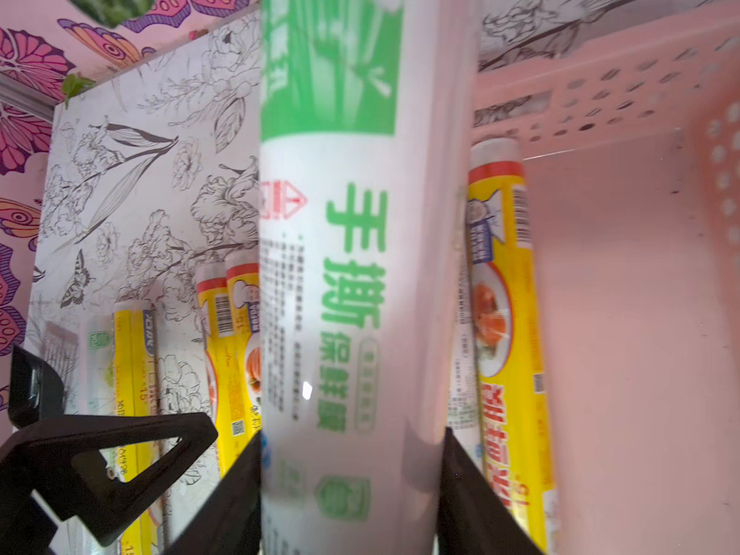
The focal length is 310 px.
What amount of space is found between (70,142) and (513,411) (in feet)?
2.38

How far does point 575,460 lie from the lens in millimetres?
216

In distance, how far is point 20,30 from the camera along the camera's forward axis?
0.43 meters

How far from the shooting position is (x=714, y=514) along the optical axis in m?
0.19

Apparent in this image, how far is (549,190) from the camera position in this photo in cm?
23.8

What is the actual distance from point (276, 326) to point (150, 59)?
22.67 inches

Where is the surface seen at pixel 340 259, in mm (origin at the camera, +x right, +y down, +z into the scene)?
(-6, -3, 57)

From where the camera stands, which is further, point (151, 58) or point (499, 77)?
point (151, 58)

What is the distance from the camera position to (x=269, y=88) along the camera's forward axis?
61 millimetres

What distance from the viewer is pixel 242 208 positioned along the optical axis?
342 mm

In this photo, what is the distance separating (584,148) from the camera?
0.763ft

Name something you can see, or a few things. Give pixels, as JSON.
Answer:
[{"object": "silvery-clear plastic wrap roll", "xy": [337, 289]}]

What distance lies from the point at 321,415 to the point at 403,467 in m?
0.02

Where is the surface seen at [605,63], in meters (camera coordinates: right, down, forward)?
(0.120, -0.102, 0.166)

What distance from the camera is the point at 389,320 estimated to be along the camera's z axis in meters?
0.06

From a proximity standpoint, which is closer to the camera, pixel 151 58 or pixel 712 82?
pixel 712 82

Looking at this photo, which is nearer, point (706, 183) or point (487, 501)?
point (487, 501)

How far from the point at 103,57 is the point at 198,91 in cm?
24.6
